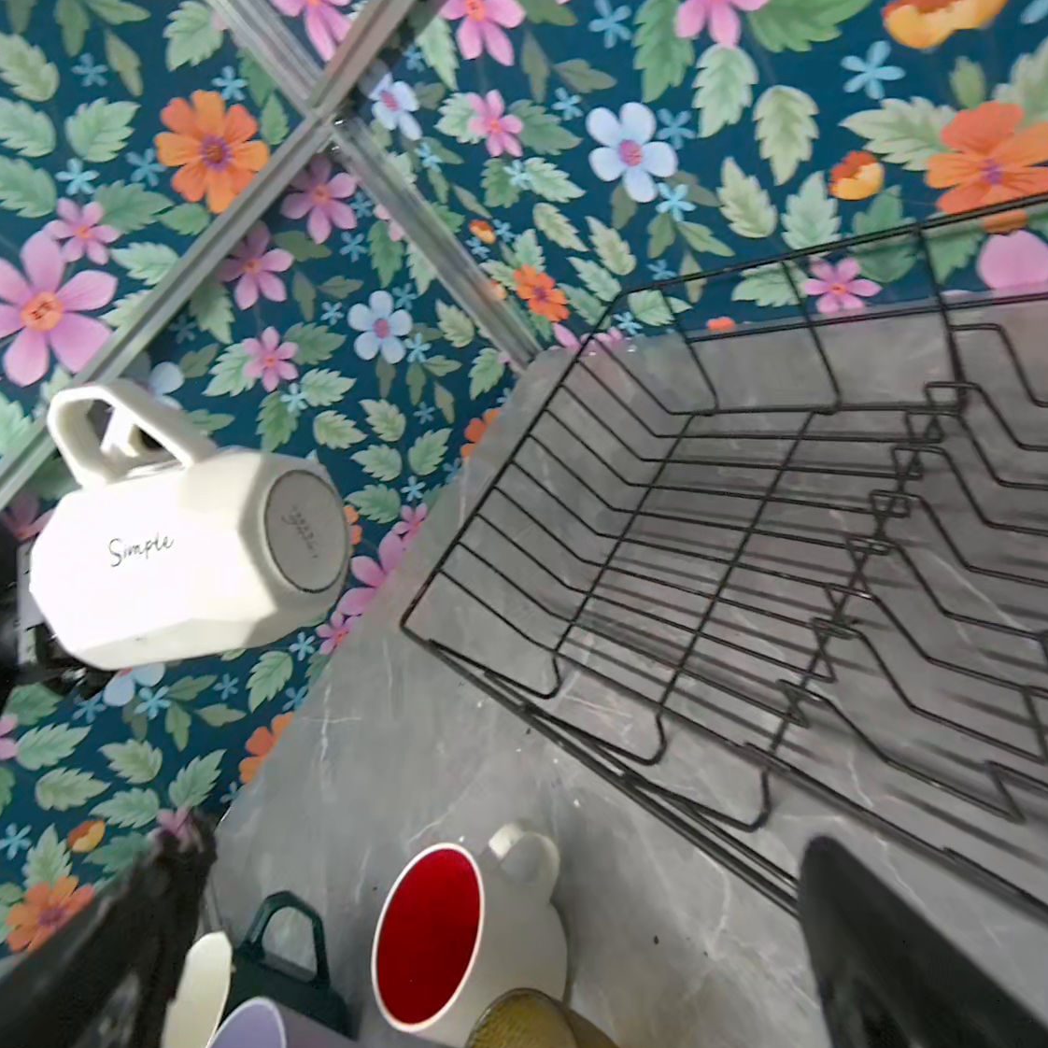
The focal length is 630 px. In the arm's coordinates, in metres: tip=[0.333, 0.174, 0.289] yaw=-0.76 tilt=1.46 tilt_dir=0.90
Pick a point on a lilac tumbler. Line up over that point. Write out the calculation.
Lilac tumbler: pixel (293, 1040)
Going straight down, the gripper lands: below the image
Gap right in the image: about -0.247 m
Gap up in the image: about 0.064 m
Image right, in the arm's axes = (cos(yaw), sin(yaw)) = (cos(-0.76), sin(-0.76)) = (0.725, -0.689)
Image up, in the arm's axes = (-sin(yaw), cos(yaw)) = (0.689, 0.725)
Move = gap right * image right + gap up * image up = -0.247 * (0.725, -0.689) + 0.064 * (0.689, 0.725) = (-0.135, 0.217) m
Target = tip + move = (0.333, 0.174) + (-0.135, 0.217) = (0.198, 0.391) m
Distance to move = sqrt((-0.135)^2 + 0.217^2) = 0.256 m
Lined up already (within 0.02 m)? 0.256 >= 0.02, so no
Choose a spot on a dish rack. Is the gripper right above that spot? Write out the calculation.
Dish rack: pixel (904, 573)
Going straight down, the gripper lands: below the image
Gap right in the image: about 0.100 m
Gap up in the image: about 0.229 m
Image right, in the arm's axes = (cos(yaw), sin(yaw)) = (cos(-0.76), sin(-0.76)) = (0.725, -0.689)
Image up, in the arm's axes = (-sin(yaw), cos(yaw)) = (0.689, 0.725)
Move = gap right * image right + gap up * image up = 0.100 * (0.725, -0.689) + 0.229 * (0.689, 0.725) = (0.230, 0.097) m
Target = tip + move = (0.333, 0.174) + (0.230, 0.097) = (0.563, 0.271) m
Distance to move = sqrt(0.230^2 + 0.097^2) = 0.250 m
Lined up (within 0.02 m)? 0.250 >= 0.02, so no
